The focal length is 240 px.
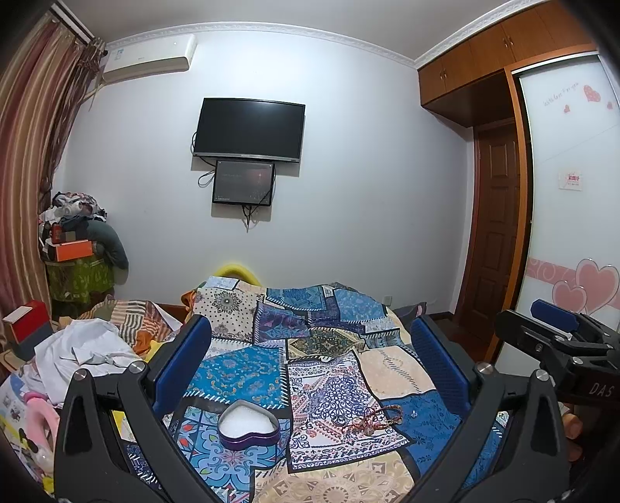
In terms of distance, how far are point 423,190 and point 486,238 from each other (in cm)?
75.5

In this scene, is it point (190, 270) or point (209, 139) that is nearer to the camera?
point (209, 139)

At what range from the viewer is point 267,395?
405mm

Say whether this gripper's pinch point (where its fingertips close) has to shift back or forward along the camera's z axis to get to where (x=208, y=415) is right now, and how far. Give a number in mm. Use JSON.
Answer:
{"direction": "forward", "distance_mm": 185}

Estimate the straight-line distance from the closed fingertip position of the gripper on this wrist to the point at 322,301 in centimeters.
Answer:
90.3

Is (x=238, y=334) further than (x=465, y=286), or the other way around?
(x=465, y=286)

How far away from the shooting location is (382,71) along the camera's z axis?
1.61 meters

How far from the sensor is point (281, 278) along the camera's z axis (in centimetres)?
171.6

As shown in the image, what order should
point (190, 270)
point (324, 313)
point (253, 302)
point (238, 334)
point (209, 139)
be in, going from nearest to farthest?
1. point (238, 334)
2. point (253, 302)
3. point (324, 313)
4. point (209, 139)
5. point (190, 270)

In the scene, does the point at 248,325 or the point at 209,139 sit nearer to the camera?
the point at 248,325

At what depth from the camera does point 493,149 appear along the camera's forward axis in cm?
158.8

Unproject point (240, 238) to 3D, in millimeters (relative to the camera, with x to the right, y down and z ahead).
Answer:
(-486, -75, 1602)

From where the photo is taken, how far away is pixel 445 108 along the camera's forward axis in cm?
164.1

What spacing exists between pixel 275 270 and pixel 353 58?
1.90m

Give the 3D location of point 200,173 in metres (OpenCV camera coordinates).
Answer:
(-0.765, -0.526, 1.459)

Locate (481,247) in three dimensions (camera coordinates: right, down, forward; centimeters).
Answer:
(158.5, -2.4, 180.0)

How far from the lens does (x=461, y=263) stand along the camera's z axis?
2.07m

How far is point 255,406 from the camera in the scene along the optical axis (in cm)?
34.0

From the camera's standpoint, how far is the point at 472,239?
1.93m

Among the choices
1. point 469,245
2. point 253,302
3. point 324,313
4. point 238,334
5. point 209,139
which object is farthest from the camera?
point 469,245

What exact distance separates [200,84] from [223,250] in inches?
50.76

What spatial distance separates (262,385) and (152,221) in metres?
1.51

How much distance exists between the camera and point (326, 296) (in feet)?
3.41

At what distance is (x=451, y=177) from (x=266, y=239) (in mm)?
1777

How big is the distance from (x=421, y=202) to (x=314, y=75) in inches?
54.56

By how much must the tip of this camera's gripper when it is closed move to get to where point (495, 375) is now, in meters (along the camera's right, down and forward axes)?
(0.067, 0.011, -0.073)

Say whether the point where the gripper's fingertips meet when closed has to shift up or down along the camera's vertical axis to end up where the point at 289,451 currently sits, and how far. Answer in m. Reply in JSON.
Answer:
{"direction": "down", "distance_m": 0.251}
